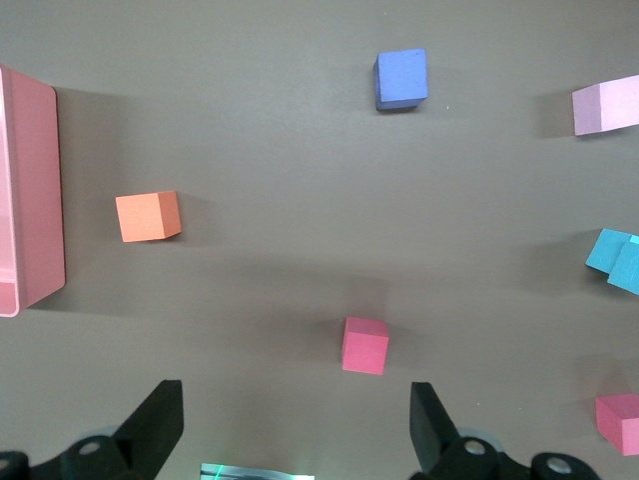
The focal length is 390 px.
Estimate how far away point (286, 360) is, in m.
0.620
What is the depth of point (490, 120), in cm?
53.9
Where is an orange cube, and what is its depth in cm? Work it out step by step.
Location: (150, 215)
Edges: (119, 220), (177, 213)
Apparent size = √((177 − 119)² + (220 − 213)²) = 58 px
Real size ≈ 7.8 cm
Distance = focal length × real size / apparent size = 390 × 7.8 / 58 = 52.4 cm
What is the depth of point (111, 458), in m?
0.099
